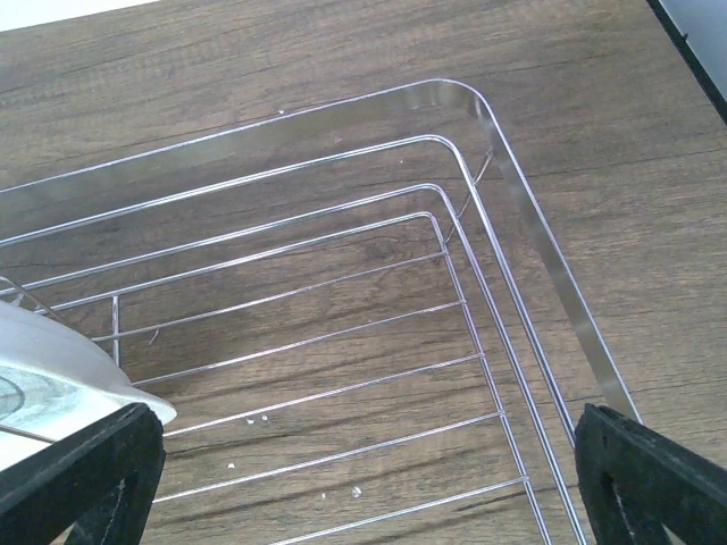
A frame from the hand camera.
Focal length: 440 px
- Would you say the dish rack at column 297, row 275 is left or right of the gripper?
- Left.
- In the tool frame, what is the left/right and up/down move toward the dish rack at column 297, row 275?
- Left: 4.5 cm, down: 5.0 cm.
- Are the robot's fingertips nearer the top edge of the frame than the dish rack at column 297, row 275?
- No.
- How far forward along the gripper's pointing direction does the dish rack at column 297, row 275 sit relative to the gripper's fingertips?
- 18.3 cm.
